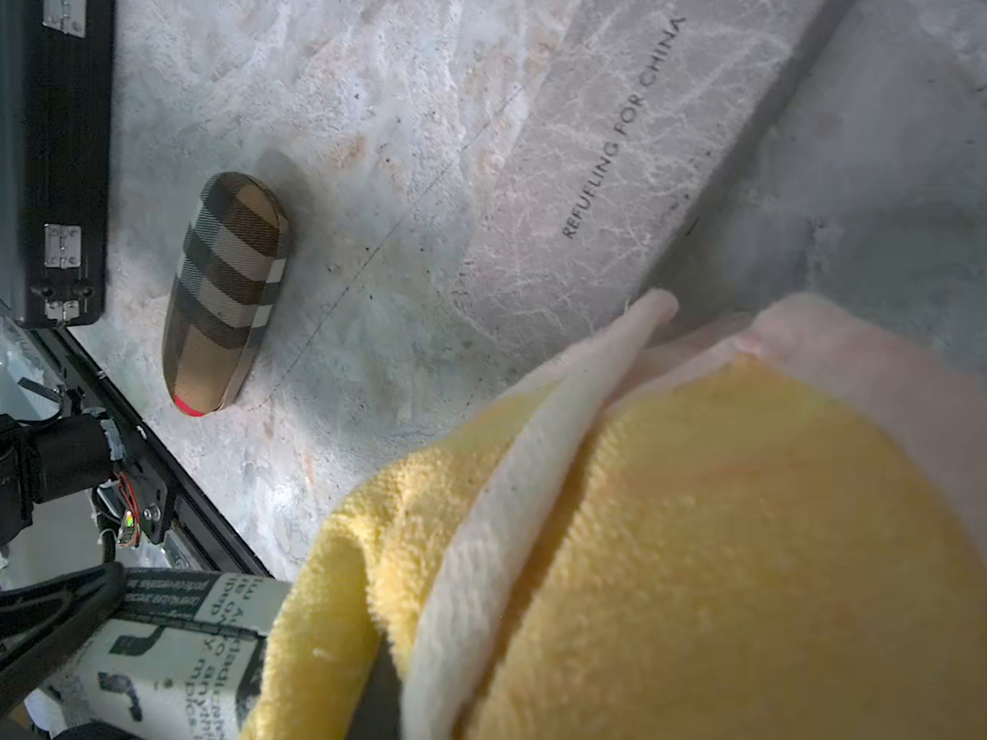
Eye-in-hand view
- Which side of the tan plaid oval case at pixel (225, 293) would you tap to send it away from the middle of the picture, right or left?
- Right.
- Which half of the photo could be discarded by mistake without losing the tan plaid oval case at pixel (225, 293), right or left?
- Right.
